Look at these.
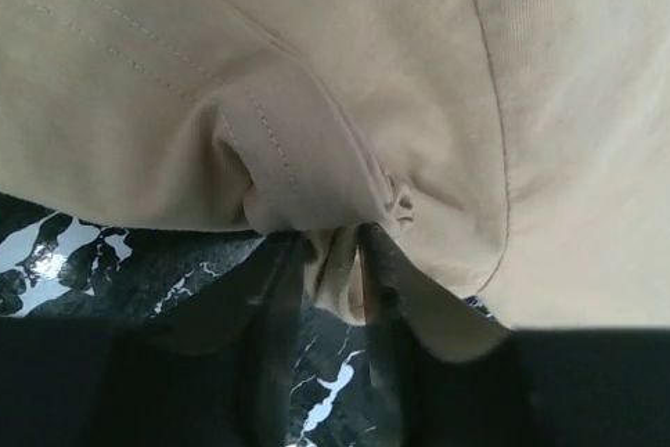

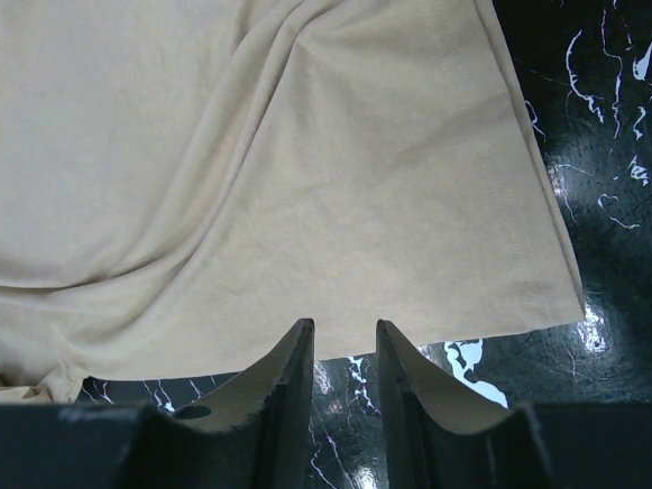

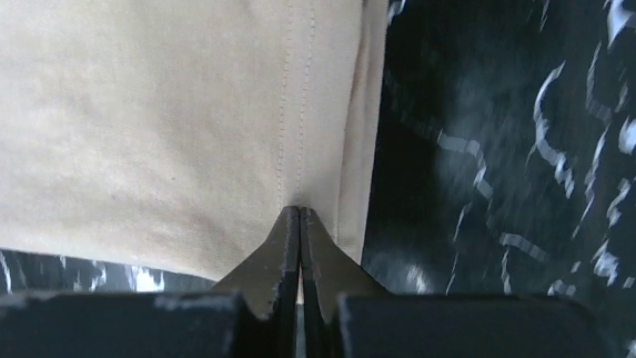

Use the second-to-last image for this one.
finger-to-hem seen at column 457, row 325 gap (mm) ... 125
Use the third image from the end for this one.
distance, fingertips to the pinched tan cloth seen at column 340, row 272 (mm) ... 10
